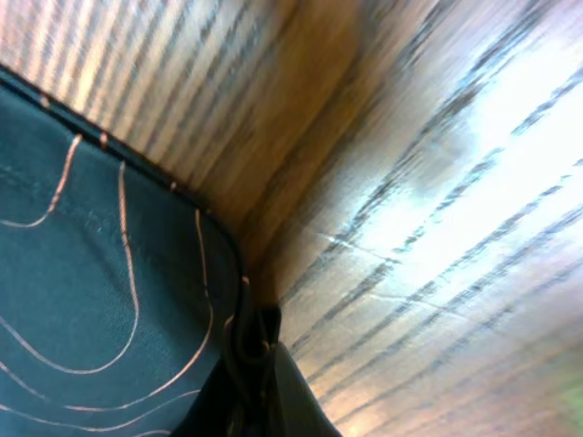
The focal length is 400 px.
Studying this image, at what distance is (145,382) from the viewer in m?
0.12

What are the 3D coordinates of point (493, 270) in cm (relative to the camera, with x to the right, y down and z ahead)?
(4.0, 1.0, 8.1)

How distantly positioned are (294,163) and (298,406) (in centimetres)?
4.0

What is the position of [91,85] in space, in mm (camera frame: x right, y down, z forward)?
(-34, -22, 63)

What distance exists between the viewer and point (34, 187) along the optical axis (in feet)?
0.25

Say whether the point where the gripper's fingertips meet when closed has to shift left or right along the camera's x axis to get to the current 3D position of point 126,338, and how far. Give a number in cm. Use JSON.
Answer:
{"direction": "left", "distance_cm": 3.6}

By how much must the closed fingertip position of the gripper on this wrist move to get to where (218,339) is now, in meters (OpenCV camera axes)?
(-0.009, -0.004, 0.003)

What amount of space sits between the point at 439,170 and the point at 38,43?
0.228 ft

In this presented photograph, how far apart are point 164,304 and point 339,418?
64 mm

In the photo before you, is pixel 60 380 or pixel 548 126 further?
pixel 60 380

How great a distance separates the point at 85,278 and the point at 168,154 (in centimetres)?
4.3

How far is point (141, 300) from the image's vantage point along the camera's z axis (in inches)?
3.67

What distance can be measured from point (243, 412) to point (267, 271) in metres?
0.03

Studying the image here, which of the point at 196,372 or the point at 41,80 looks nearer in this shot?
the point at 41,80

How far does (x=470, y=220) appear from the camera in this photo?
0.07m

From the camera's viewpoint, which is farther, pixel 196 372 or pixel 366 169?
pixel 196 372

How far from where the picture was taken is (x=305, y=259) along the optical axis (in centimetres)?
8.3

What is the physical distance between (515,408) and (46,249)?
0.411 feet

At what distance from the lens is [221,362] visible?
0.252ft

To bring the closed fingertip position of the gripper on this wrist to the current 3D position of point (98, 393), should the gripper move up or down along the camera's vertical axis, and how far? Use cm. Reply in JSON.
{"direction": "down", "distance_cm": 2.3}

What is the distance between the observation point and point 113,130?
6.8 cm

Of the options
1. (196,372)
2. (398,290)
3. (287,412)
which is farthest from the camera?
(196,372)

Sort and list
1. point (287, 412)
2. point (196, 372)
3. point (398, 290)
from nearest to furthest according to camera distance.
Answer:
1. point (287, 412)
2. point (398, 290)
3. point (196, 372)

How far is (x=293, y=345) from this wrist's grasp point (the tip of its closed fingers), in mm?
11

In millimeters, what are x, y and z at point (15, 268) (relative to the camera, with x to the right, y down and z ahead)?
(-69, 13, 92)

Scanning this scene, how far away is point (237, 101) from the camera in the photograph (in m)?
0.06

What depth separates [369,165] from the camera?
0.07 meters
